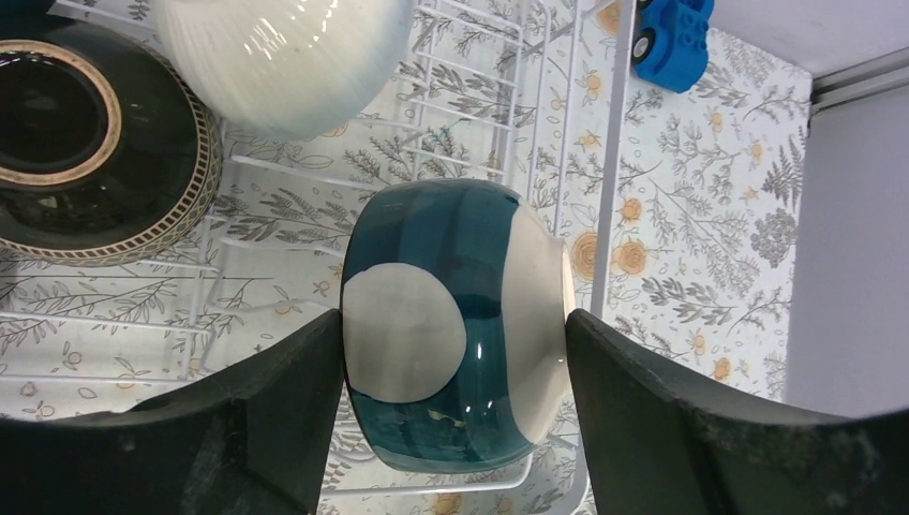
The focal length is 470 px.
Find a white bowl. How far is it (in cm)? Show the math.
Location: (285, 61)
Opposite edges: (179, 70), (393, 70)
Size in the image = 393 - 179 = 214 px
Real size ~ 8.9 cm
Depth = focal length * real size / size in the image = 470 * 8.9 / 214 = 19.5 cm
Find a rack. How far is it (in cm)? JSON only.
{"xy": [421, 83], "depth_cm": 31.5}
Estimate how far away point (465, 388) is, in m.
0.134
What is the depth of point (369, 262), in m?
0.142
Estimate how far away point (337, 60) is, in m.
0.191
